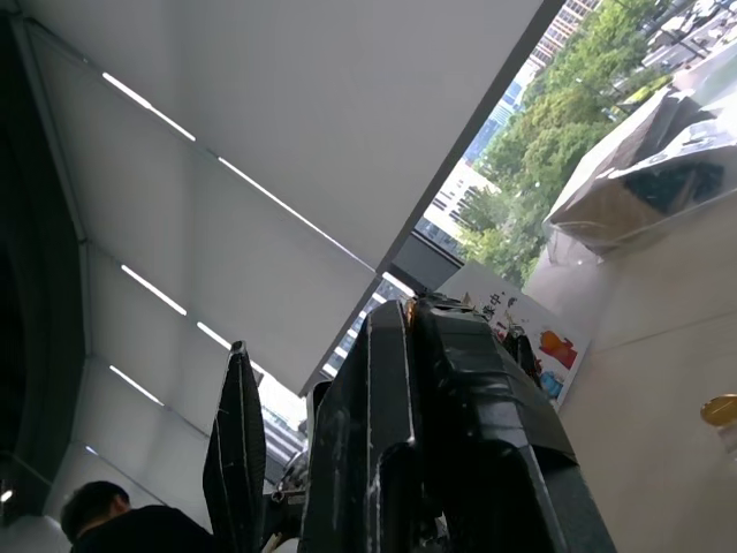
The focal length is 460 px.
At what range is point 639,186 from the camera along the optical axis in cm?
41.2

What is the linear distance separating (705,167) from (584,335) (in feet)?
0.571

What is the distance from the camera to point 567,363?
16.33 inches

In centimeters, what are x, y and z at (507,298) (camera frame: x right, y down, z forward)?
(13.5, 2.1, 42.5)

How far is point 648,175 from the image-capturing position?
1.313ft

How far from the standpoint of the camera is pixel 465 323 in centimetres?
7.4

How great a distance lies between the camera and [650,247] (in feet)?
1.415

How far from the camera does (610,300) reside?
1.422ft

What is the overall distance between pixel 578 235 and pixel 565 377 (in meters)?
0.165

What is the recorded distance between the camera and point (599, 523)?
0.181 ft

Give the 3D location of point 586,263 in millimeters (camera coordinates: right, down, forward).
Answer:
(256, -15, 518)

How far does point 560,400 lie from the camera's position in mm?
406

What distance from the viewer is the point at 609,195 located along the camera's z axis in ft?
1.420

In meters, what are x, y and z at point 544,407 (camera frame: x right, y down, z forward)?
(0.024, 0.017, 0.061)
